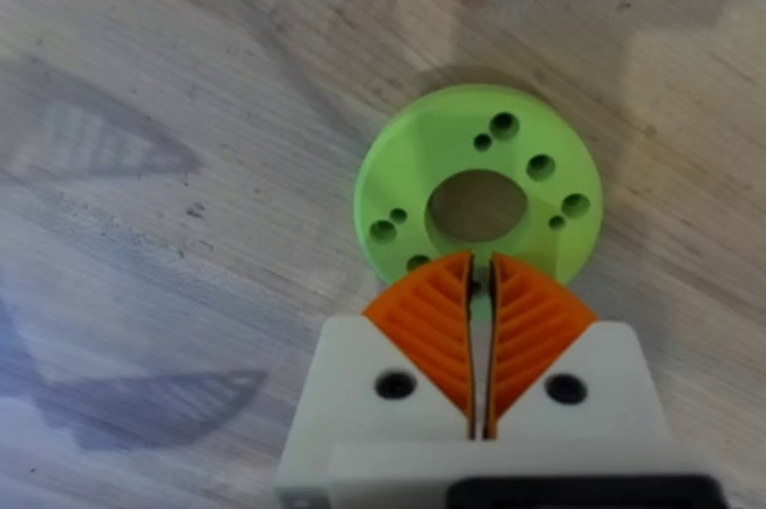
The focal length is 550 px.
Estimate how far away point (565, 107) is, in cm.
19.4
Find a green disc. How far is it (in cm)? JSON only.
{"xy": [479, 127], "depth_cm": 19.4}
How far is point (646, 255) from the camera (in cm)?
22.0
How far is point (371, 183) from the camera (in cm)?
20.1
